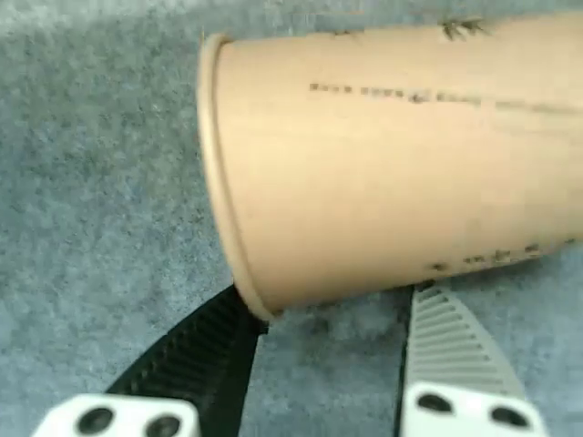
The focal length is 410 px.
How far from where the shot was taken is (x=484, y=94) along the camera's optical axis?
8.1 cm

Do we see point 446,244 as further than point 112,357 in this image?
No

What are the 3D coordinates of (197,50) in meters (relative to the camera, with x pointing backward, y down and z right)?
(-0.145, -0.059, -0.033)

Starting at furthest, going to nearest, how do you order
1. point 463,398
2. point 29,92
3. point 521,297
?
point 29,92 > point 521,297 > point 463,398

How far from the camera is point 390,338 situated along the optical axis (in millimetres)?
139

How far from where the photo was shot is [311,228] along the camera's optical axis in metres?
0.088

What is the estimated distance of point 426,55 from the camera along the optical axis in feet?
0.280

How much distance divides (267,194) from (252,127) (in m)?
0.014

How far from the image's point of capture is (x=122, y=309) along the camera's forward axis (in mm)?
166

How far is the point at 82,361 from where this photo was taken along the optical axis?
0.174 m

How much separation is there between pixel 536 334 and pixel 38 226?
0.189 m

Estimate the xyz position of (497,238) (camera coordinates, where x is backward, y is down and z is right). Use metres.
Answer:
(-0.090, 0.004, 0.045)

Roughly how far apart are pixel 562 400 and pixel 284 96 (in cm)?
12.5

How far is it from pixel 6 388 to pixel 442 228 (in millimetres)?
204

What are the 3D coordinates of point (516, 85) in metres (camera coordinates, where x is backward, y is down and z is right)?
(-0.081, -0.026, 0.044)

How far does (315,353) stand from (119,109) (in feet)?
0.380

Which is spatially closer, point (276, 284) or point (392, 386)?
point (276, 284)

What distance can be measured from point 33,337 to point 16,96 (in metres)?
0.102

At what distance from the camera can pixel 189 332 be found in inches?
3.95

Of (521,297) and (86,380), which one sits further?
(86,380)

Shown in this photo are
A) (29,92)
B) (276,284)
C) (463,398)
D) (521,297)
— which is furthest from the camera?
(29,92)

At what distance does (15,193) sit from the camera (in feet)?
0.568

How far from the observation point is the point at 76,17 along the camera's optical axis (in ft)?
0.509
